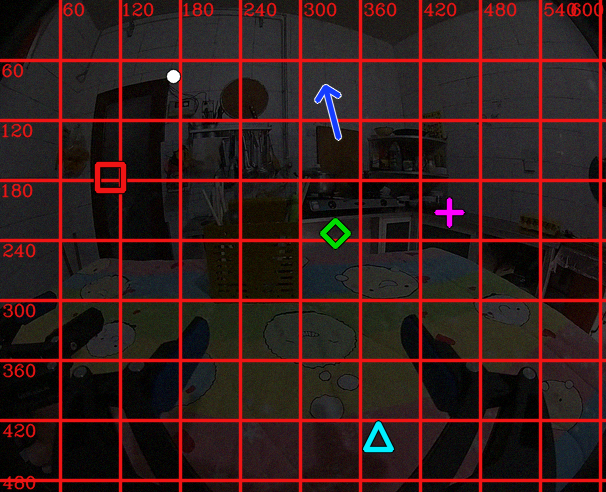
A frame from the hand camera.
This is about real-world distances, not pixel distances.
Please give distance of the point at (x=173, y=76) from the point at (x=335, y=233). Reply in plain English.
I'd say 5.6 feet.

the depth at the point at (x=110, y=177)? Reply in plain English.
Estimated at 4.0 feet.

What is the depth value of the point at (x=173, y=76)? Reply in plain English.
Somewhere near 3.9 feet.

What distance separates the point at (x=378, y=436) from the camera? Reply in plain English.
That's 0.4 feet.

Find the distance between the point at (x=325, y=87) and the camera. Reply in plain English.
5.5 feet or so.

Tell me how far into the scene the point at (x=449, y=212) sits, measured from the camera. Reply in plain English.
5.3 feet or so.

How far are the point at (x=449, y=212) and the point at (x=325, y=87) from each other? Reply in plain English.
Close to 4.9 feet.

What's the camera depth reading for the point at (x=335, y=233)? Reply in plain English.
Around 4.7 feet.

